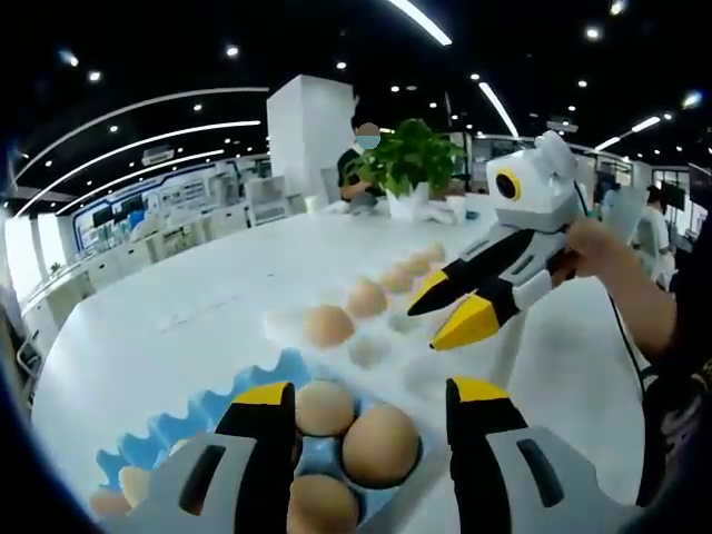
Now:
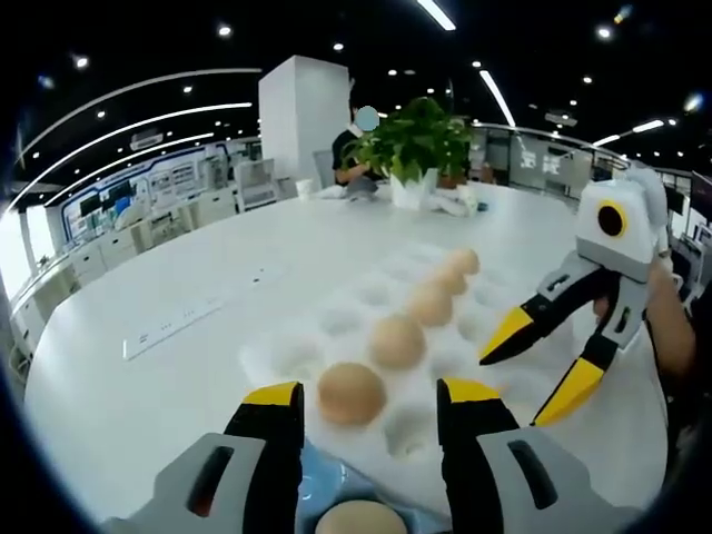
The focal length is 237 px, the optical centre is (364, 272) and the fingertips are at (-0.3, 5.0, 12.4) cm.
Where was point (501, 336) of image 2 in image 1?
[422, 292]
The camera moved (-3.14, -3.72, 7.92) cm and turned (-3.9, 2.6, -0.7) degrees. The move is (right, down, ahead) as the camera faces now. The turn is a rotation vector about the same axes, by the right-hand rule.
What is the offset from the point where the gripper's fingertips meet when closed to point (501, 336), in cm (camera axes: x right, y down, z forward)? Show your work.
Match in image 1: (422, 292)
Lens distortion: too large to triangulate
Depth by eye ≈ 13.7 cm
Right of the camera ≈ 9.2 cm
Down from the camera ≈ 4.3 cm
From the fingertips = (right, down, depth) − fingertips = (9.2, 4.3, 13.7) − (-0.3, 5.0, 12.4) = (9.5, -0.7, 1.3) cm
If I closed now, would that point be between the fingertips? no
